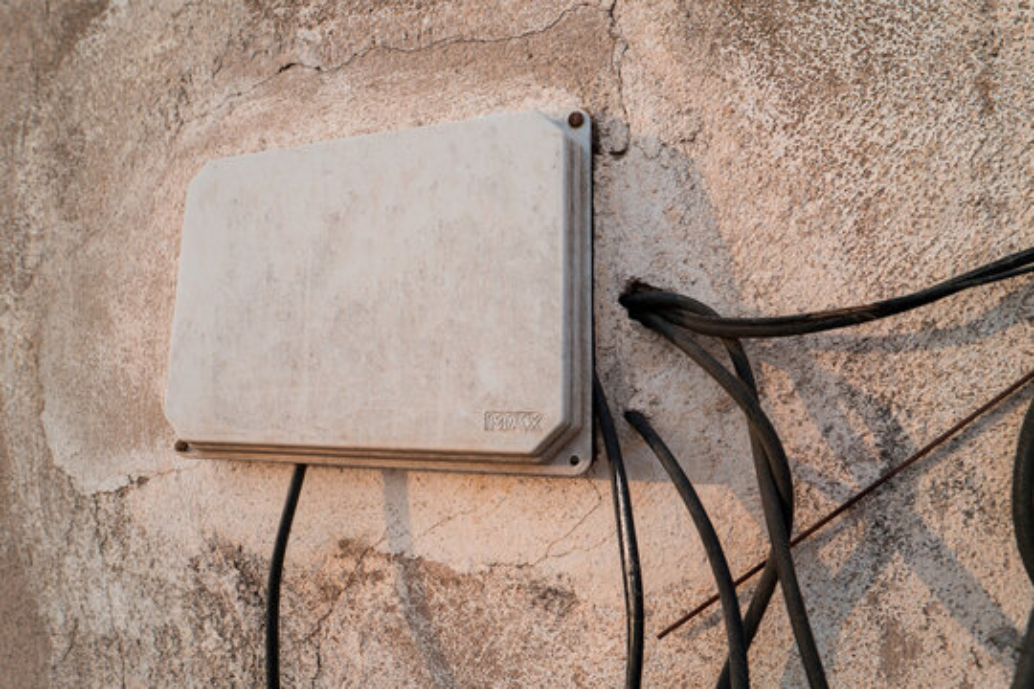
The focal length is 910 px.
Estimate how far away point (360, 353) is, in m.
0.603
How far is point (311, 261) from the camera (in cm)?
62.9
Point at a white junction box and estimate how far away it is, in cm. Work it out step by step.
Location: (391, 299)
Endpoints: (173, 341), (590, 265)
Apparent span = sqrt((590 - 173)^2 + (341 - 265)^2) = 424 px
Actual span ≈ 28.0 cm
Depth = focal length * actual span / apparent span = 910 * 28.0 / 424 = 60.1 cm
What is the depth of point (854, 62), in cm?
55.9
